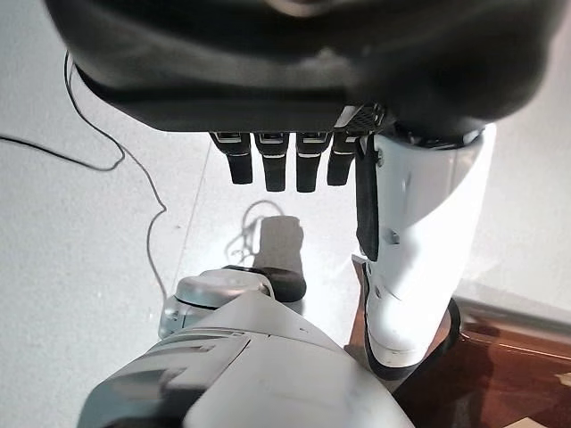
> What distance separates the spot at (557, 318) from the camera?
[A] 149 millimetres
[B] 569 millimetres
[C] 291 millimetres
[B] 569 millimetres
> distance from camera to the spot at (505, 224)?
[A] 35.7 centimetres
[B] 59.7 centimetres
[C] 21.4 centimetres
[B] 59.7 centimetres
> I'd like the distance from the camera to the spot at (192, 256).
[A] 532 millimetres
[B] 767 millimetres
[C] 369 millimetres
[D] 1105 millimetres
[A] 532 millimetres
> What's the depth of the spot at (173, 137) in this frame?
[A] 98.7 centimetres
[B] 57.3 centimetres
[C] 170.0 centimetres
[B] 57.3 centimetres
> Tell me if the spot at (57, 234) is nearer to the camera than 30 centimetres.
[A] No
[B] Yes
[A] No
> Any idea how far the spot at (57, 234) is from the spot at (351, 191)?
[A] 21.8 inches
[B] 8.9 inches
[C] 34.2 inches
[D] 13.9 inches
[A] 21.8 inches
